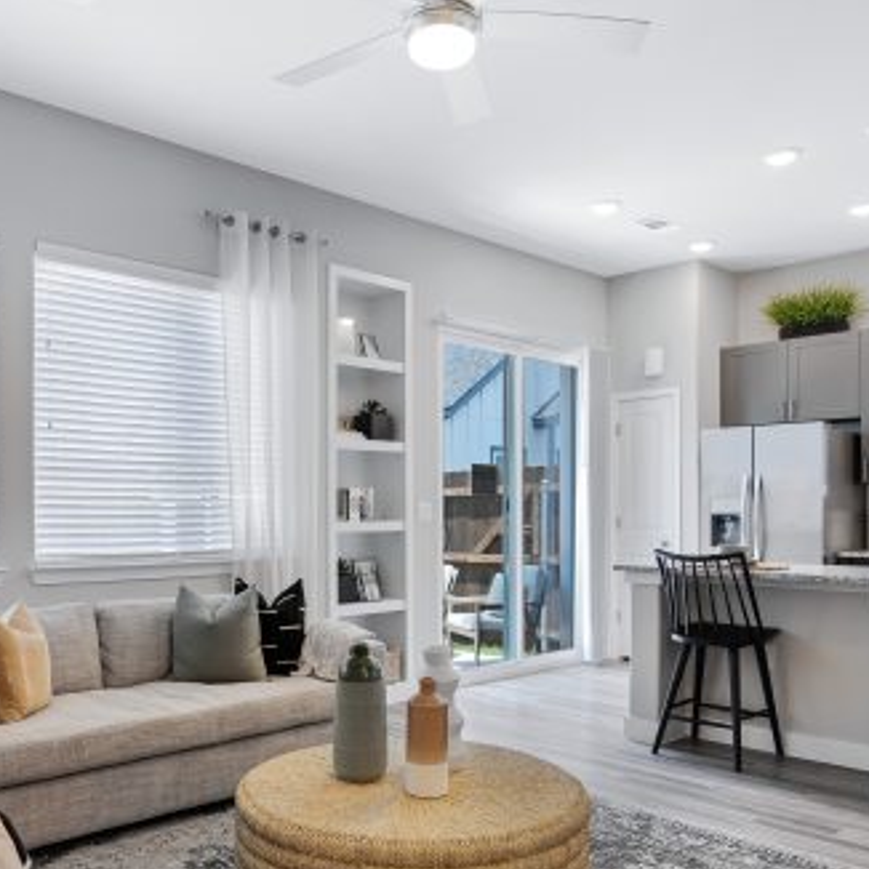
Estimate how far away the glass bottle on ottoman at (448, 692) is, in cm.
272.7
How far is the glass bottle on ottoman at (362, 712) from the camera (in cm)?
263.7
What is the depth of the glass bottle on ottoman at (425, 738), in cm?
250.0
